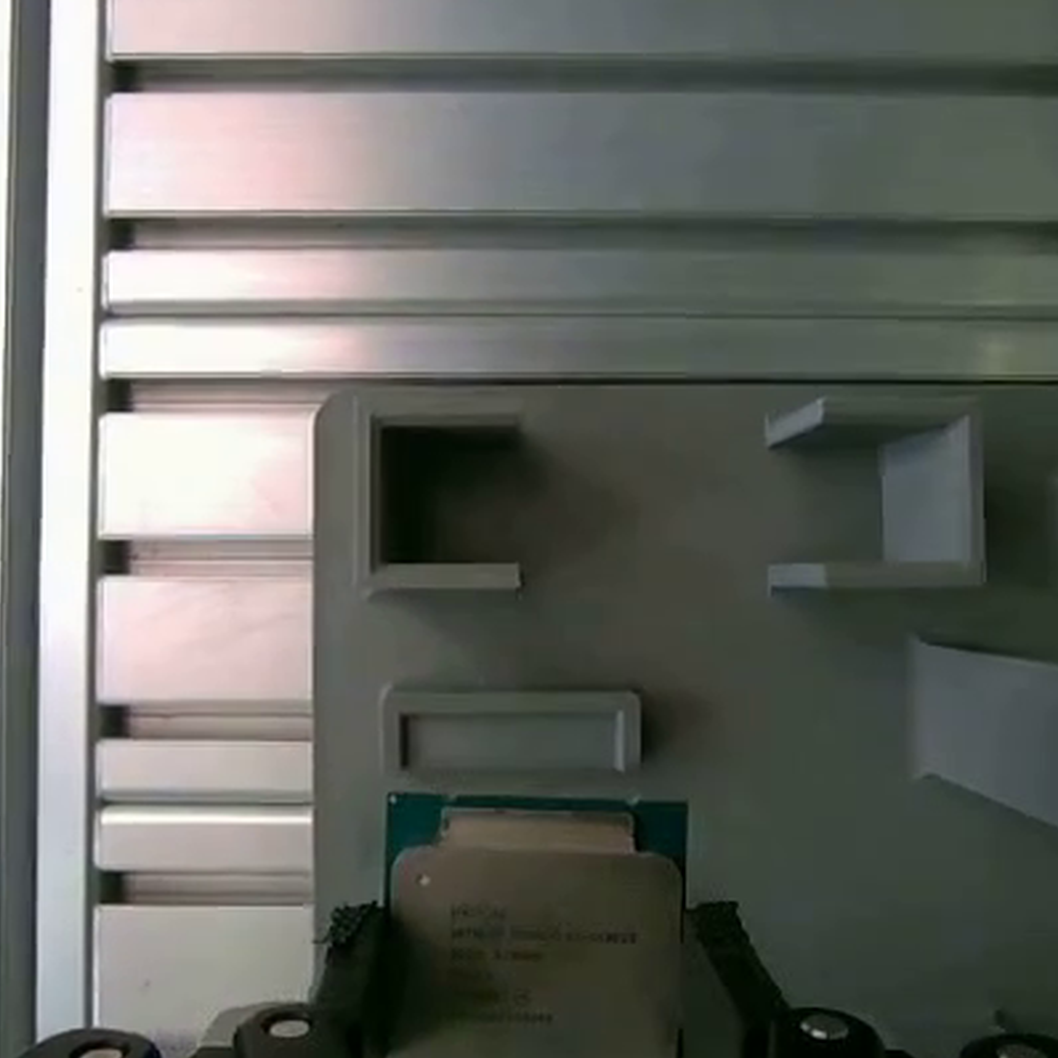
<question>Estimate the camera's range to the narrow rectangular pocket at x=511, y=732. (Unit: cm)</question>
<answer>About 23.7 cm</answer>
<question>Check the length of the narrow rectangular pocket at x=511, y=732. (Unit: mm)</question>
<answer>About 57 mm</answer>
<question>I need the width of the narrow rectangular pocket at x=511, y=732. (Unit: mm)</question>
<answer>About 18 mm</answer>
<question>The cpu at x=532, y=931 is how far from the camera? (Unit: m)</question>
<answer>About 0.151 m</answer>
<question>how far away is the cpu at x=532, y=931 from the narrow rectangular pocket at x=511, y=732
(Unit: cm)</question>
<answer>About 8.6 cm</answer>
